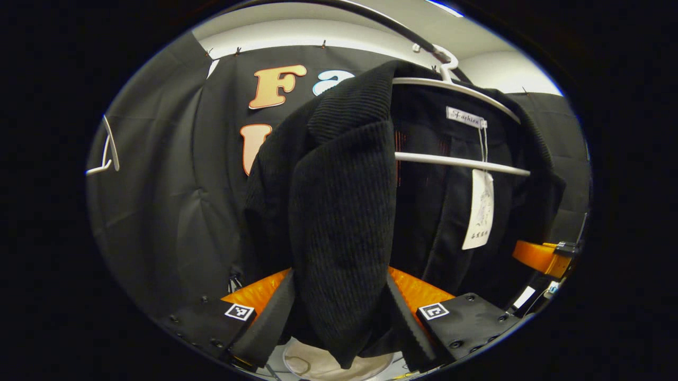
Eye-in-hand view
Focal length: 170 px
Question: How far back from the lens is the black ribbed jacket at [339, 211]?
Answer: 0.098 metres.

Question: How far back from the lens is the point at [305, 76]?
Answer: 0.669 metres.

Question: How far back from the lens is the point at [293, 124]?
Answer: 0.142 metres.

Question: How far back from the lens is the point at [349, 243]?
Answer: 0.096 metres.

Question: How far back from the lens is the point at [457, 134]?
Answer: 0.124 metres.

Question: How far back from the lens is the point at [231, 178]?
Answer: 0.715 metres.

